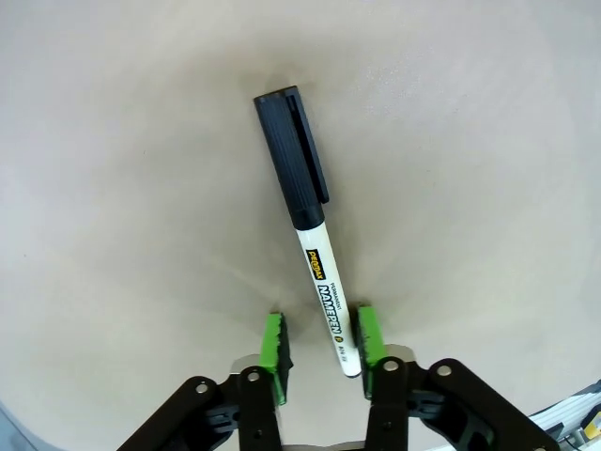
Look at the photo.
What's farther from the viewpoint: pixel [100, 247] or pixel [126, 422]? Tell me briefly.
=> Probably pixel [126, 422].
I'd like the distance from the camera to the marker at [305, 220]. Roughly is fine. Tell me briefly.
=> Close to 13 centimeters.
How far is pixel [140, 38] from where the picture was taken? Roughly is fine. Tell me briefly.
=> Looks like 11 centimeters.
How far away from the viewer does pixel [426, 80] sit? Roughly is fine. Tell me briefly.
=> Somewhere near 12 centimeters.
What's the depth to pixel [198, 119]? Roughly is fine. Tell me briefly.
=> That's 12 centimeters.
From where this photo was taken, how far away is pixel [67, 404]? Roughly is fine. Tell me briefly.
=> Estimated at 21 centimeters.
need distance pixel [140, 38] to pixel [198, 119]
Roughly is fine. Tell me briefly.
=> I get 4 centimeters.
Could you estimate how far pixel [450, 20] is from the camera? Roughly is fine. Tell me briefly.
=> I'd say 10 centimeters.
